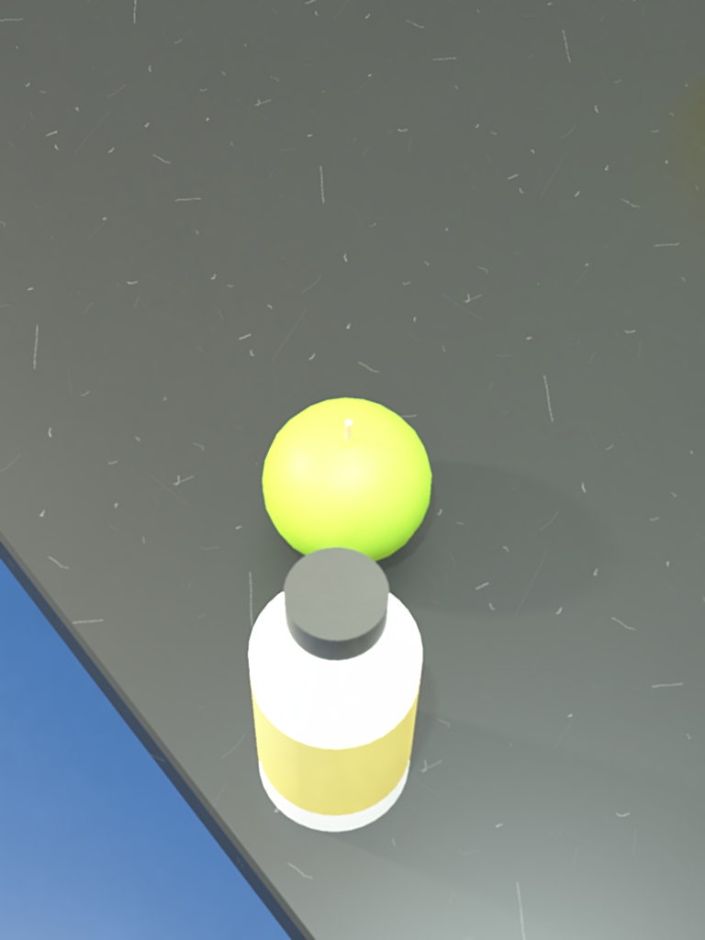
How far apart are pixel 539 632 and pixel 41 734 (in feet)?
2.762

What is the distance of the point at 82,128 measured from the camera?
0.690 meters

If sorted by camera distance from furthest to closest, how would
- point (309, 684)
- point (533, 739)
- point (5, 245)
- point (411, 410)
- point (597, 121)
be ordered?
1. point (597, 121)
2. point (5, 245)
3. point (411, 410)
4. point (533, 739)
5. point (309, 684)

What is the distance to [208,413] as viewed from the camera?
603mm

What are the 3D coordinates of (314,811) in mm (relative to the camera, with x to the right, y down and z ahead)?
(-13, 114, 494)

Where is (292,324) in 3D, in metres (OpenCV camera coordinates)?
(-0.025, -0.062, 0.628)

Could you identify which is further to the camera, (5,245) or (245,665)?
(5,245)

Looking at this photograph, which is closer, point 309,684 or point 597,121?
point 309,684

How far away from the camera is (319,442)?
0.528 metres

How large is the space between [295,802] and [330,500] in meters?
0.104

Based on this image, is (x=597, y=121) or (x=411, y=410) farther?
(x=597, y=121)

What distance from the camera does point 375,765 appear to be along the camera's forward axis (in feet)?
1.532

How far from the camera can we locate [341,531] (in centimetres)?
52.6

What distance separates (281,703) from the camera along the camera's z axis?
17.25 inches

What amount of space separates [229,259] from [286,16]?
0.160m

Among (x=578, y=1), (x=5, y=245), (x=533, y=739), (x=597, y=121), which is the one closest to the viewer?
(x=533, y=739)

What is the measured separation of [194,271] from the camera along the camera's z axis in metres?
0.644

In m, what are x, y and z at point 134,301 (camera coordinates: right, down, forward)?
(-0.093, -0.072, 0.634)

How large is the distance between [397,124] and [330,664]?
1.139 feet

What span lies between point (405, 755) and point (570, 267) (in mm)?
255

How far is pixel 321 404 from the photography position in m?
0.546

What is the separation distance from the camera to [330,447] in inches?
20.70

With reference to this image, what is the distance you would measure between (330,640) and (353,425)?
0.135m
